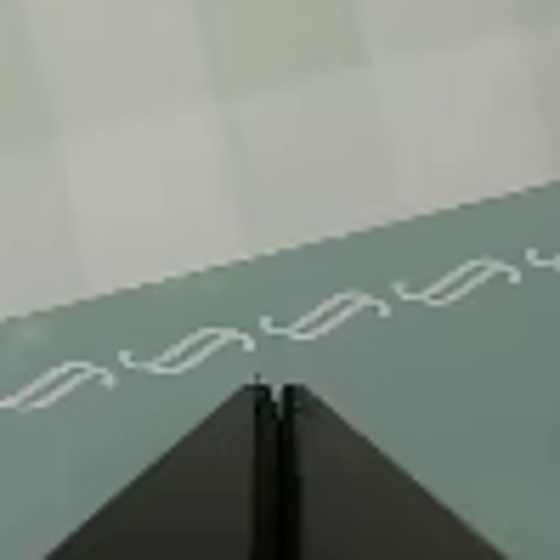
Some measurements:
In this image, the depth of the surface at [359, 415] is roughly 13.2 inches.
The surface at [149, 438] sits 12.9 inches from the camera.
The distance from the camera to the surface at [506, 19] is 12.8 inches.
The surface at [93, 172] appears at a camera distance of 12.4 inches.
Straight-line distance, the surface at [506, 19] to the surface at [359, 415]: 4.0 inches.
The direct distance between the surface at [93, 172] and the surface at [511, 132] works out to 4.0 inches.
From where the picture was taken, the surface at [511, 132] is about 12.9 inches away.
